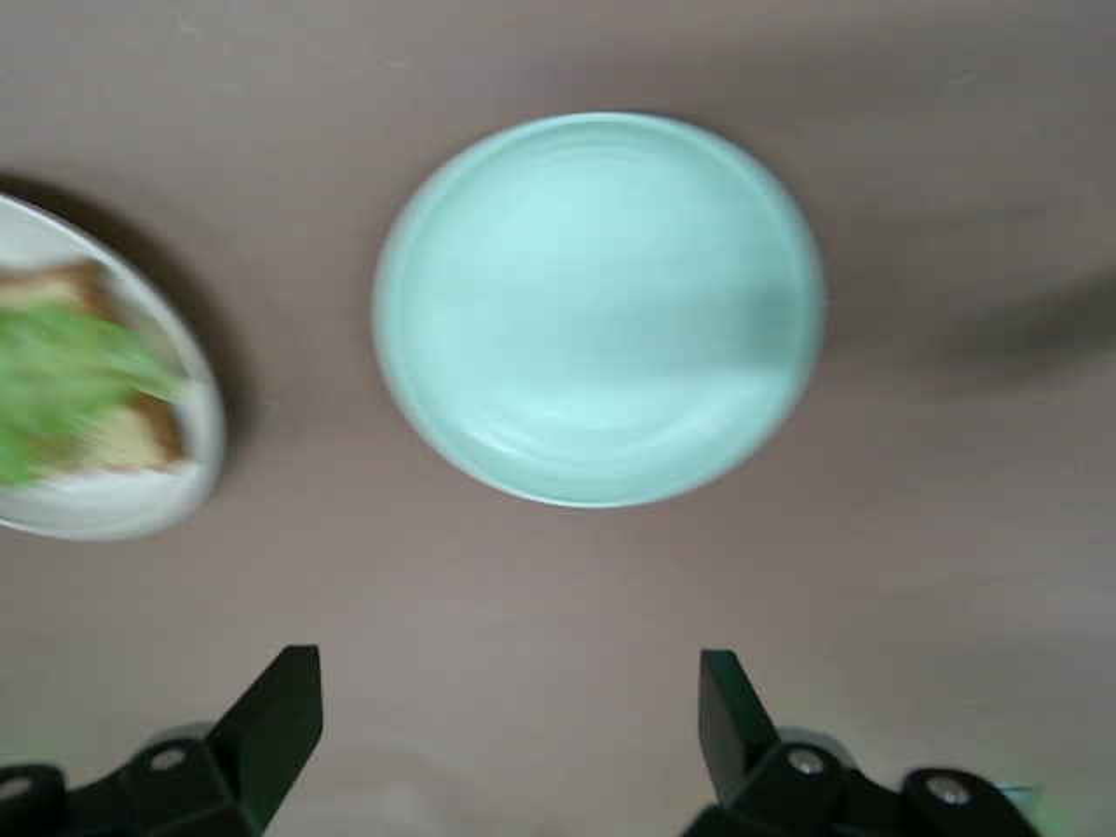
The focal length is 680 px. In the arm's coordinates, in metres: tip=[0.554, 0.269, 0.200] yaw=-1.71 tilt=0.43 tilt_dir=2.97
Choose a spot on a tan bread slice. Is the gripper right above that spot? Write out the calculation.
Tan bread slice: at (136, 436)
Spot straight below the gripper: (541, 331)
Gap right in the image ≈ -0.212 m
Gap up in the image ≈ -0.052 m
Image right, in the arm's axes = (cos(yaw), sin(yaw)) = (cos(-1.71), sin(-1.71)) = (-0.139, -0.990)
Image up, in the arm's axes = (-sin(yaw), cos(yaw)) = (0.990, -0.139)
Move = gap right * image right + gap up * image up = -0.212 * (-0.139, -0.990) + (-0.052) * (0.990, -0.139) = (-0.022, 0.217) m
New position = tip + move = (0.554, 0.269) + (-0.022, 0.217) = (0.532, 0.486) m
Distance to move = sqrt((-0.022)^2 + 0.217^2) = 0.218 m
Lined up (within 0.02 m)? 0.218 >= 0.02, so no
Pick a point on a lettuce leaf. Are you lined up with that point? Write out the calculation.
Lettuce leaf: at (72, 365)
Spot straight below the gripper: (541, 331)
Gap right in the image ≈ -0.230 m
Gap up in the image ≈ -0.010 m
Image right, in the arm's axes = (cos(yaw), sin(yaw)) = (cos(-1.71), sin(-1.71)) = (-0.139, -0.990)
Image up, in the arm's axes = (-sin(yaw), cos(yaw)) = (0.990, -0.139)
Move = gap right * image right + gap up * image up = -0.230 * (-0.139, -0.990) + (-0.010) * (0.990, -0.139) = (0.022, 0.229) m
New position = tip + move = (0.554, 0.269) + (0.022, 0.229) = (0.576, 0.498) m
Distance to move = sqrt(0.022^2 + 0.229^2) = 0.230 m
Lined up (within 0.02 m)? 0.230 >= 0.02, so no
